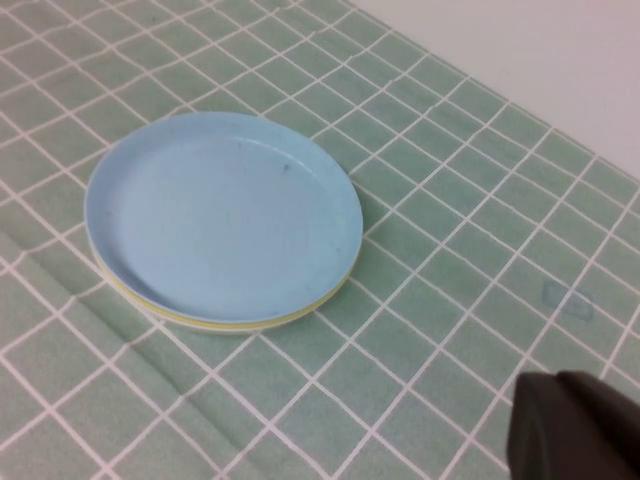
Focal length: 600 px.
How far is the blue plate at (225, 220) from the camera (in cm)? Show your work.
Physical size ≈ 19.0 cm
Edge pixels: (86, 222), (362, 222)
Size in pixels = 362 - 86 = 276 px
Depth = focal length · physical size / size in pixels = 600 · 19.0 / 276 = 41.3 cm
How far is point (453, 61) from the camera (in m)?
0.609
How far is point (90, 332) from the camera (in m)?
0.373
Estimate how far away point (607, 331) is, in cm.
44.9
